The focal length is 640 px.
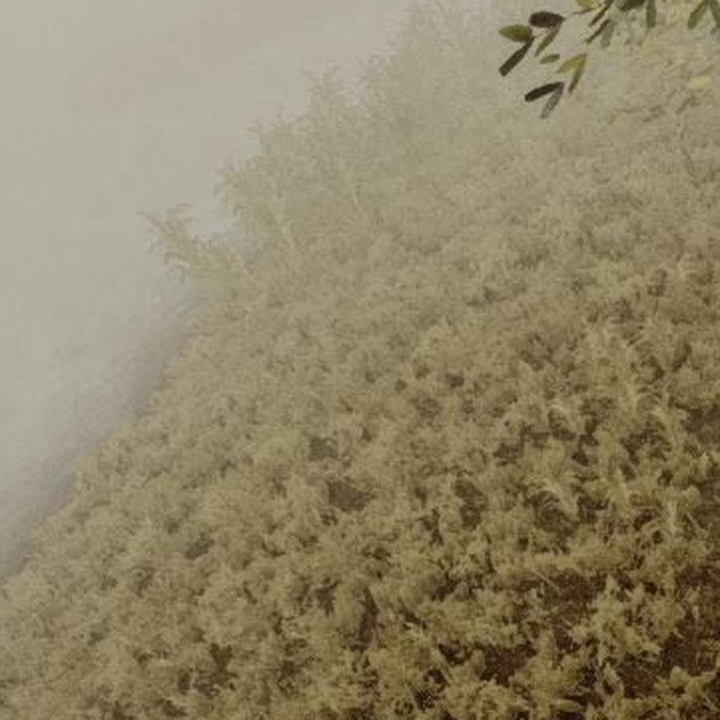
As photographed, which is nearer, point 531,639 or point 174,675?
point 531,639

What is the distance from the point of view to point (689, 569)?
5.07 meters

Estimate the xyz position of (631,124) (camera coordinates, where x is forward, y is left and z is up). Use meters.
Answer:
(9.16, -4.01, 3.46)

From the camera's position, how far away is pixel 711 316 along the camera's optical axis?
648 cm

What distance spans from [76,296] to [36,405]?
4.60 m

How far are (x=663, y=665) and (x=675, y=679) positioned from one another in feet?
0.70

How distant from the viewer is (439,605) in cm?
562

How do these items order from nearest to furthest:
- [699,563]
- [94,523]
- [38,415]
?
[699,563] < [94,523] < [38,415]

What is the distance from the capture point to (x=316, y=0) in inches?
1018

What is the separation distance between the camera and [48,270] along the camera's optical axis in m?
20.8

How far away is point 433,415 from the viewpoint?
774cm

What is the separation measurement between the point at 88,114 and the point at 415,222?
32.4 meters

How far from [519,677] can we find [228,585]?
3.31 metres

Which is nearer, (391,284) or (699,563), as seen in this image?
(699,563)

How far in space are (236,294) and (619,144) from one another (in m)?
7.44

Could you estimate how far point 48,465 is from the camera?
11.8 metres

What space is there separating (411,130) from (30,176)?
93.7 feet

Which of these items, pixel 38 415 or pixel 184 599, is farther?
pixel 38 415

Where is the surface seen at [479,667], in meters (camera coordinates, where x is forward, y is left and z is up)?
(5.31, -1.02, -2.59)

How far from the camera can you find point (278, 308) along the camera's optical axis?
36.8 ft

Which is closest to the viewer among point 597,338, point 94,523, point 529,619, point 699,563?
point 699,563

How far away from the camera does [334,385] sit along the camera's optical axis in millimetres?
7992

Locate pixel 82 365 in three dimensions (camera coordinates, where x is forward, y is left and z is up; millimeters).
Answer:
(14223, 5926, -138)
